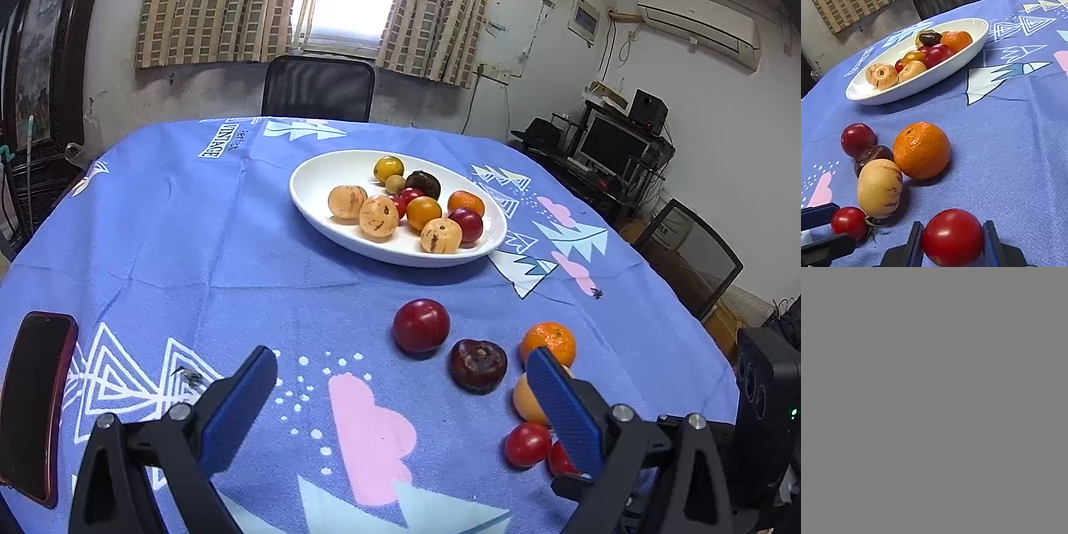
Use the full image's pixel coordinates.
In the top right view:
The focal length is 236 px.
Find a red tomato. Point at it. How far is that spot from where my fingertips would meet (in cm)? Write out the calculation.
Where the fingertips would meet: at (956, 233), depth ≈ 12.9 cm
Red tomato: at (952, 238), depth ≈ 10.5 cm
Forward = object depth − fingertip depth = 10.5 − 12.9 = -2.4 cm
Right of the fingertips ≈ -0.2 cm
Down from the fingertips ≈ -0.4 cm
Distance = √(forward² + right² + down²) = √((-2.4)² + (-0.2)² + (-0.4)²) = 2.4 cm
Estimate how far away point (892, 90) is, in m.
0.262
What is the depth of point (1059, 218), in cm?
12.7
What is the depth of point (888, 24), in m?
1.276
